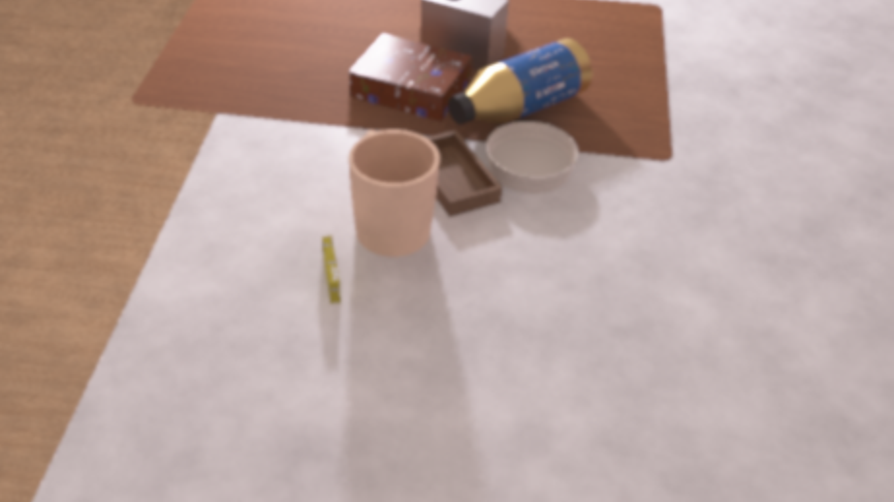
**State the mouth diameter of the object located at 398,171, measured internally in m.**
0.07

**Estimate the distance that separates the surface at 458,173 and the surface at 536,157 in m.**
0.08

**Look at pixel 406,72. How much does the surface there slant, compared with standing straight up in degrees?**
90

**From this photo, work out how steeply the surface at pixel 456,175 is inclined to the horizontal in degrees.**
0

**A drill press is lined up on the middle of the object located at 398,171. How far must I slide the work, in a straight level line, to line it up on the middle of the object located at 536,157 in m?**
0.16

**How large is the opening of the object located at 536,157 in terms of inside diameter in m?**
0.09

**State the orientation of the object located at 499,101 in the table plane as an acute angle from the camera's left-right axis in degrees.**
36

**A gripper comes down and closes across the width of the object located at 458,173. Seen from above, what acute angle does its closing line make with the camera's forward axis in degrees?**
64

